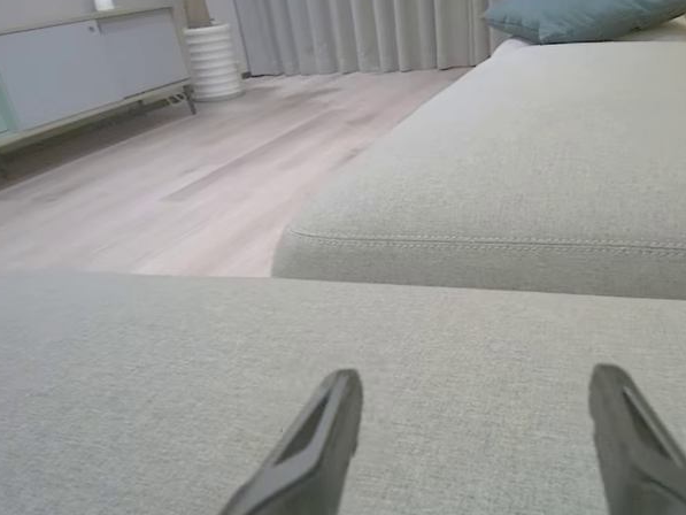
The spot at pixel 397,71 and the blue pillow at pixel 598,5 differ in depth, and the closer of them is the blue pillow at pixel 598,5.
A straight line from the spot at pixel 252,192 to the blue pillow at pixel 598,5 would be 1.1 m long.
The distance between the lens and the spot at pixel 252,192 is 1.9 m.
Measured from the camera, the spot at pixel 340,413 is 0.1 m away.
